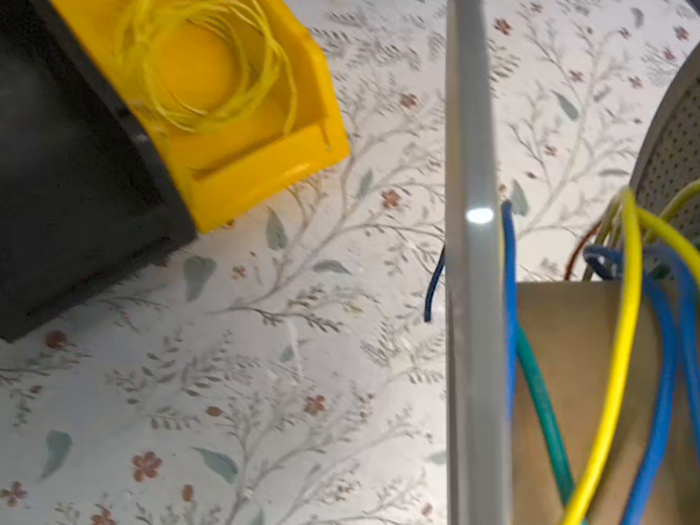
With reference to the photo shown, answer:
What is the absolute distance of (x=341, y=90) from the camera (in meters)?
0.53

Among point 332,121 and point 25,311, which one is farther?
point 332,121

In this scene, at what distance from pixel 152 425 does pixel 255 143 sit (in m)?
0.20

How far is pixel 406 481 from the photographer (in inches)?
15.62

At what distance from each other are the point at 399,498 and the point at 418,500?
0.01 meters

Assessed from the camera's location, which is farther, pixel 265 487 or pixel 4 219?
pixel 4 219

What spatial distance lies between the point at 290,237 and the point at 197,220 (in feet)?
0.23

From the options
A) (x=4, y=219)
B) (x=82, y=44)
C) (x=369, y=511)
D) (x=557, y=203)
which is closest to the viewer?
(x=369, y=511)

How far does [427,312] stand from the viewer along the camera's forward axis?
441 millimetres

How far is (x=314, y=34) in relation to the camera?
547 mm

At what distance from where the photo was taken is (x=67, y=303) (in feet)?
1.30

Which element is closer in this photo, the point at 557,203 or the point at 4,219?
the point at 4,219

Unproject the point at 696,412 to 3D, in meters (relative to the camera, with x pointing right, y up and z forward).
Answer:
(0.053, -0.021, 0.084)

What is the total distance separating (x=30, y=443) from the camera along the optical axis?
39.3 cm

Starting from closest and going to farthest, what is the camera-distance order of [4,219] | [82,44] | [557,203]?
[82,44], [4,219], [557,203]

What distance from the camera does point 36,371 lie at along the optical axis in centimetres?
41.2

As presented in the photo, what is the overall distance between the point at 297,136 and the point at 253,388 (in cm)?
16.3

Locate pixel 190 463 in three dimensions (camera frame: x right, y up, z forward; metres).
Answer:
(-0.096, -0.119, 0.394)

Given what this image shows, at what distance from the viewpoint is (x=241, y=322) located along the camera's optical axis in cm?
43.5

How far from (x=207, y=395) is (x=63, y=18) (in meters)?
0.22

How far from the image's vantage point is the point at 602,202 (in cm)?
51.0

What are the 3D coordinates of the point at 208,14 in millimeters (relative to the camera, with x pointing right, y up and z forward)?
(-94, 161, 499)

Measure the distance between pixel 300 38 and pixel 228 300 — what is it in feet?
0.55
